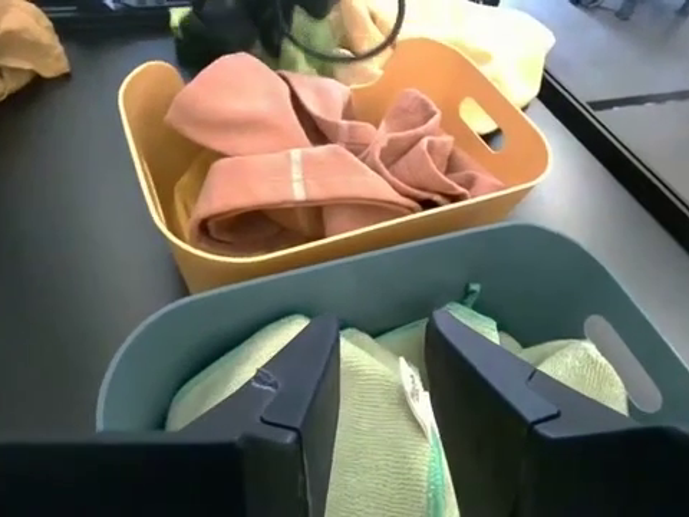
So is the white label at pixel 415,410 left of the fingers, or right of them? right
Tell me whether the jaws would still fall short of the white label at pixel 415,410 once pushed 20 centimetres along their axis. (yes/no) no
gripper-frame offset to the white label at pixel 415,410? right by 2.0 centimetres / down by 8.6 centimetres / forward by 8.3 centimetres
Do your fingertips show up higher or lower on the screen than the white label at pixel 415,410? higher
